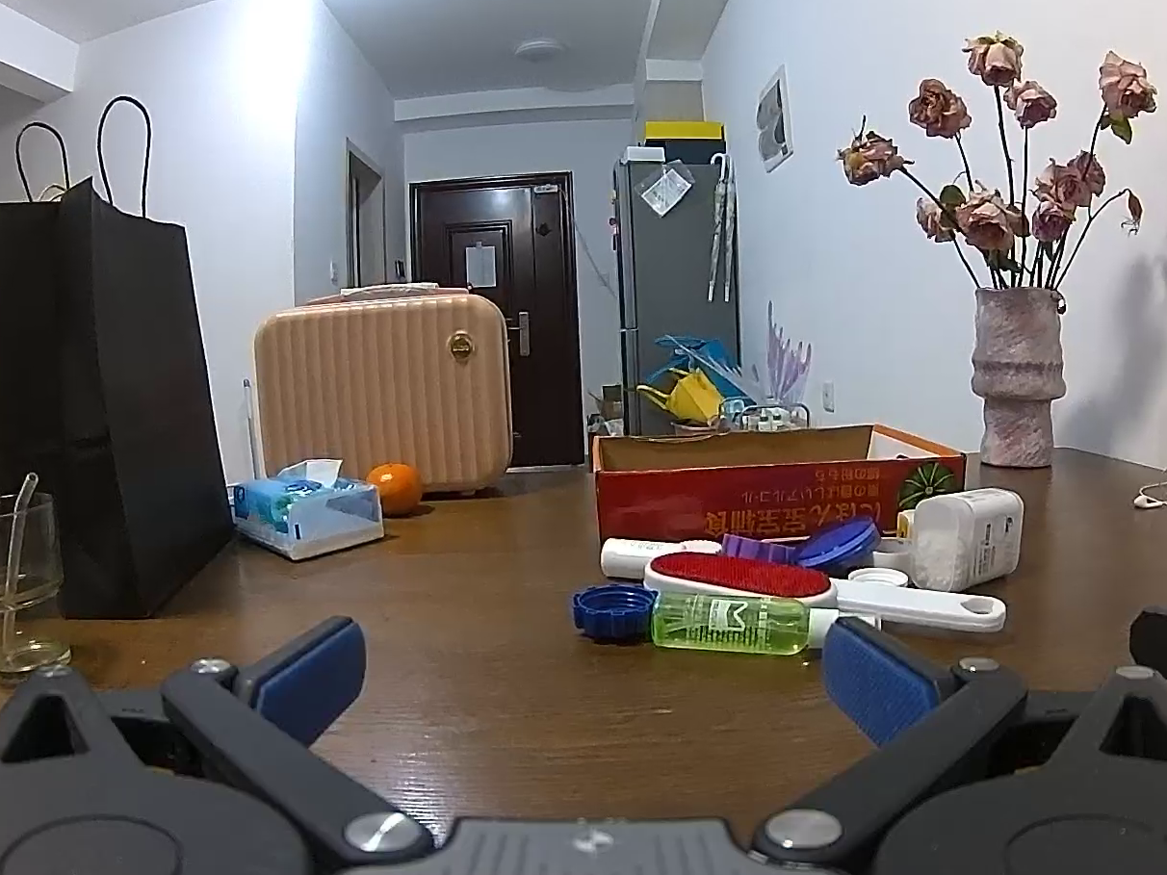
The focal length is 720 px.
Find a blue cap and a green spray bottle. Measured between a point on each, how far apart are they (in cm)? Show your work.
Blue cap: pixel (612, 612), depth ≈ 41.3 cm
Green spray bottle: pixel (736, 624), depth ≈ 38.1 cm
Offset across the image ≈ 6.7 cm
Depth offset = 41.3 - 38.1 = 3.2 cm
Total distance = √(offset across the image² + depth offset²) = √(6.7² + 3.2²) = 7.4 cm
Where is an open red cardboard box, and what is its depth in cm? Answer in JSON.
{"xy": [779, 484], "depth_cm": 57.6}
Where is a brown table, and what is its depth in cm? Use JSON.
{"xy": [456, 574], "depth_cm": 55.9}
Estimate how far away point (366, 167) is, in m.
3.983
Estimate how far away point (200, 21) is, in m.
2.634
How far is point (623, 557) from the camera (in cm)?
52.1
